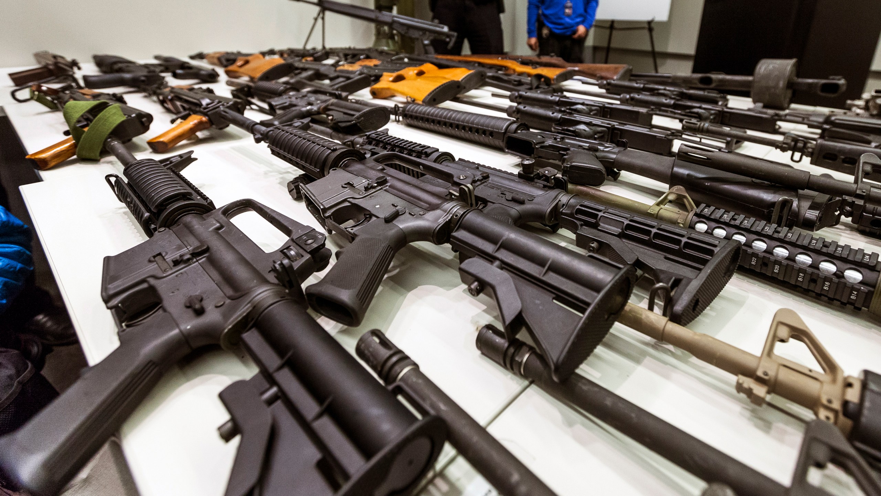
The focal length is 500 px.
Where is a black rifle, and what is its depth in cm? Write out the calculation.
Position in the image: (633, 161)
Edge pixels: (401, 111), (838, 217)
Size in pixels = √((838 - 401)² + (217 - 111)²) = 450 px
Physical size ≈ 65.8 cm
Distance from the camera = focal length · physical size / size in pixels = 500 · 65.8 / 450 = 73.1 cm
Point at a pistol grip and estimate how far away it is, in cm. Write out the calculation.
Position in the image: (356, 276)
Edge pixels: (323, 314), (397, 227)
Size in pixels = √((397 - 323)² + (314 - 227)²) = 114 px
Physical size ≈ 11.9 cm
Distance from the camera = focal length · physical size / size in pixels = 500 · 11.9 / 114 = 52.2 cm
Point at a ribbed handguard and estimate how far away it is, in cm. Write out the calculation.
Position in the image: (460, 124)
Edge pixels: (401, 113), (521, 127)
Size in pixels = √((521 - 401)² + (127 - 113)²) = 121 px
Physical size ≈ 22.9 cm
Distance from the camera = focal length · physical size / size in pixels = 500 · 22.9 / 121 = 94.6 cm
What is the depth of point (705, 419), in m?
0.445
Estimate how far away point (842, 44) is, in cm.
127.8
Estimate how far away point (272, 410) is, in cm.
41.1
